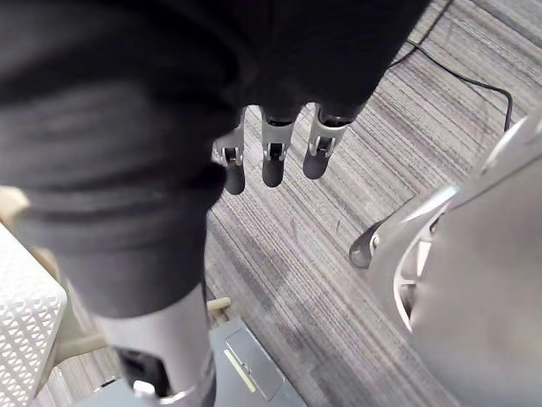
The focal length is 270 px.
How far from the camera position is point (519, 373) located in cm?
7.9

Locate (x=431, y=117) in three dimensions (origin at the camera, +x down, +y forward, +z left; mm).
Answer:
(-170, 539, -319)

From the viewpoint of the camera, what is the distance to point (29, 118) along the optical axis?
43 millimetres

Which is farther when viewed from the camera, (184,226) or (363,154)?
(363,154)

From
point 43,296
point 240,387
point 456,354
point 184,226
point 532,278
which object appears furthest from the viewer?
point 240,387

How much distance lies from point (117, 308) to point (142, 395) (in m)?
0.027

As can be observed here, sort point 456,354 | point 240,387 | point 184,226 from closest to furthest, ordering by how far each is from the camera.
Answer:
point 184,226 → point 456,354 → point 240,387

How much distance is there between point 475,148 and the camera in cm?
50.5

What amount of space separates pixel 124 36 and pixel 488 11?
0.739m

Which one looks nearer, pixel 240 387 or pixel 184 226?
pixel 184 226

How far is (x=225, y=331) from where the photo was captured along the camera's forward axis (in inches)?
21.65

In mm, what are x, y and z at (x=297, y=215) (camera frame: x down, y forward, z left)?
(29, 627, -62)

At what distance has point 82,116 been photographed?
44 mm

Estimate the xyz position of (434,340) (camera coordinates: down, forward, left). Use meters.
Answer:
(0.066, 0.127, -0.079)

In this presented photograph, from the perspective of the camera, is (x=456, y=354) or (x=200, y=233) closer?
(x=200, y=233)

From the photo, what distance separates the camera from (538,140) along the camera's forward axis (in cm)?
9.5

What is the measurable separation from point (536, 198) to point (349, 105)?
6.8cm

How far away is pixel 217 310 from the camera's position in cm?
68.3

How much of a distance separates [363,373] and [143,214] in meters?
0.637

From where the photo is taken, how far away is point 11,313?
10.53 inches

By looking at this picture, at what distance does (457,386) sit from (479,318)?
0.113 ft

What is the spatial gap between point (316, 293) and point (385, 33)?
1.914 feet

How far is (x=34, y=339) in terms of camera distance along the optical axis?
0.285m
